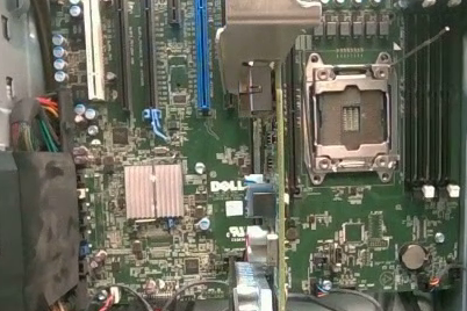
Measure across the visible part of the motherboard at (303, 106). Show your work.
Actual span ≈ 30.3 cm
Opposite edges: (72, 113), (457, 102)
Span in pixels = √((457 - 72)² + (113 - 102)²) = 385 px
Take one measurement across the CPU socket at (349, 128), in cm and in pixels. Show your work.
Actual span ≈ 8.4 cm
Opposite edges: (348, 65), (351, 172)
Span in pixels = √((351 - 348)² + (172 - 65)²) = 107 px
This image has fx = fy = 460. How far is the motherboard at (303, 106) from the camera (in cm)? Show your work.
Depth = focal length · actual span / span in pixels = 460 · 30.3 / 385 = 36.2 cm
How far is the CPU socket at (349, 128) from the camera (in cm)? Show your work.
Depth = focal length · actual span / span in pixels = 460 · 8.4 / 107 = 36.1 cm
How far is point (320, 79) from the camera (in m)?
0.36
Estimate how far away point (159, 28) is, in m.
0.35
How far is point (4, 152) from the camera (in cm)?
23.7
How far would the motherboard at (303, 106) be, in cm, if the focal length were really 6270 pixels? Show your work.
Depth = focal length · actual span / span in pixels = 6270 · 30.3 / 385 = 493.5 cm
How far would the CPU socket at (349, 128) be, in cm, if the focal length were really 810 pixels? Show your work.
Depth = focal length · actual span / span in pixels = 810 · 8.4 / 107 = 63.6 cm
